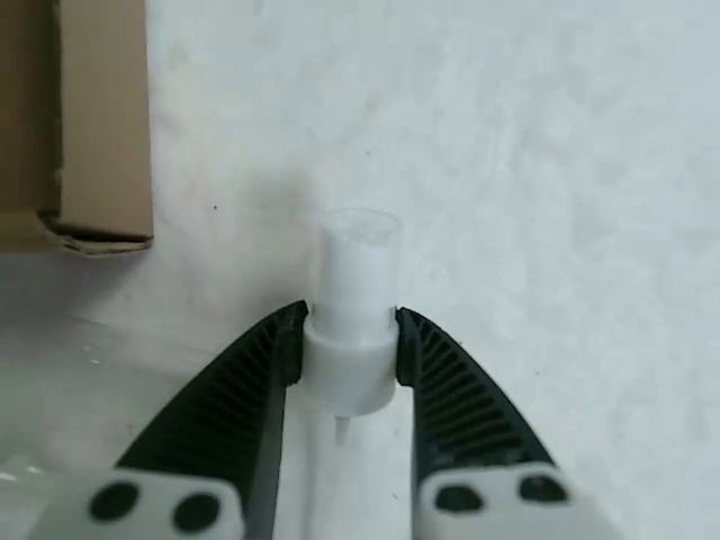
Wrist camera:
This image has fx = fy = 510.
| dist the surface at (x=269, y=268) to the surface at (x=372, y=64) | 8.0cm. |
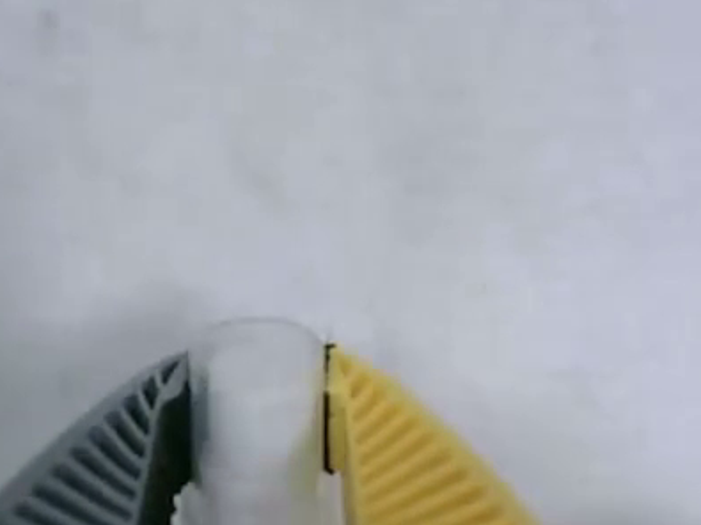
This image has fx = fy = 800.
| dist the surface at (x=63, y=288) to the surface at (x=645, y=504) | 12.6cm. |
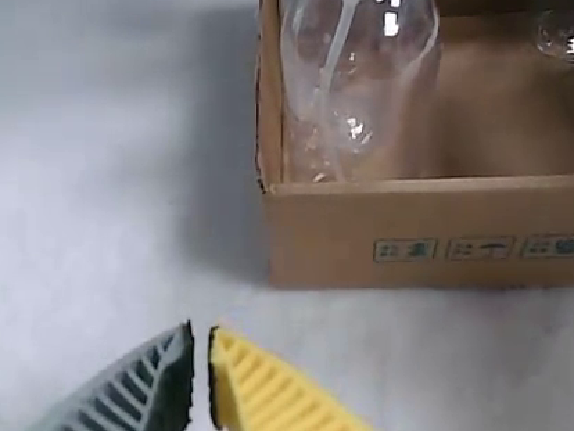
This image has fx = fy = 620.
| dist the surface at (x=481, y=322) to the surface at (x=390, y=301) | 3.5cm. |
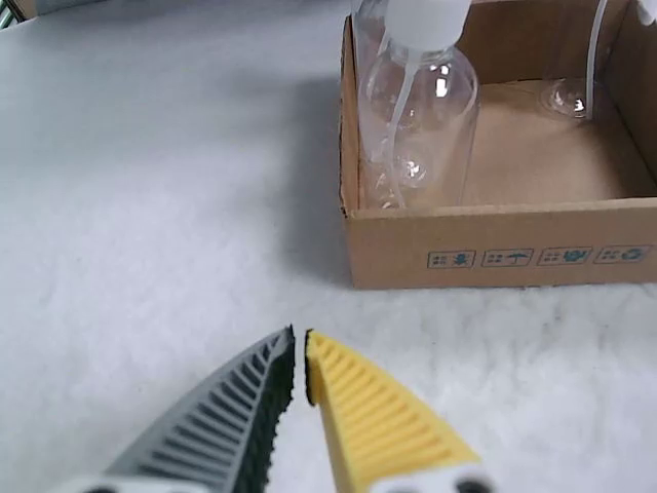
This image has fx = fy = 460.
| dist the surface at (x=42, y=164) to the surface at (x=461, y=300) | 27.1cm. |
